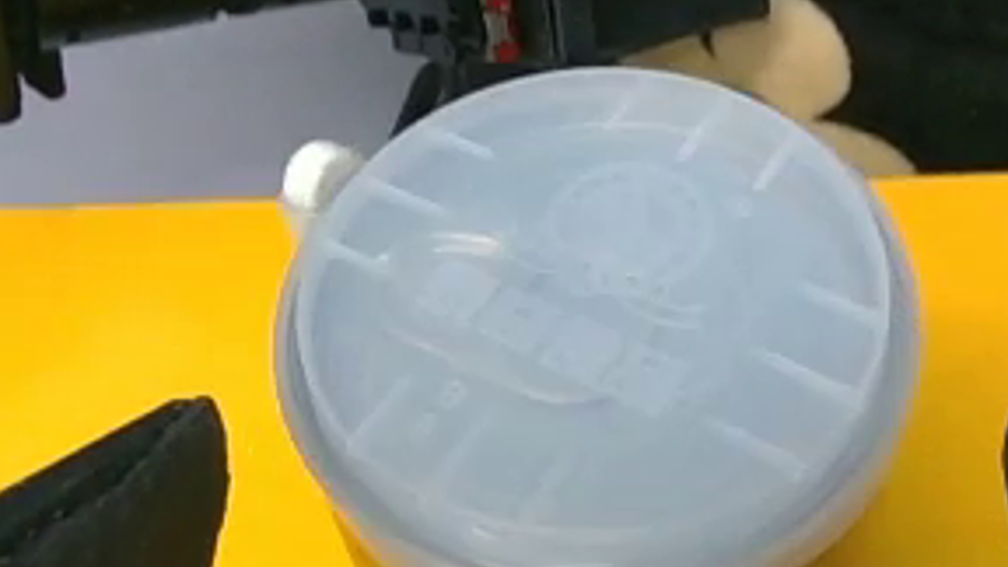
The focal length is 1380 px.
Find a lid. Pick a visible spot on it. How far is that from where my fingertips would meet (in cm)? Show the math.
Where the fingertips would meet: pixel (618, 418), depth ≈ 14.9 cm
Lid: pixel (600, 316), depth ≈ 13.2 cm
Ahead = object depth − fingertip depth = 13.2 − 14.9 = -1.7 cm
Right of the fingertips ≈ -0.2 cm
Down from the fingertips ≈ -1.2 cm
Distance = √(ahead² + right² + down²) = √((-1.7)² + (-0.2)² + (-1.2)²) = 2.1 cm
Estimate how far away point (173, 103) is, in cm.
71.6
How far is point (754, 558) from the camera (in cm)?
12.0
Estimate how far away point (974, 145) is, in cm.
43.8
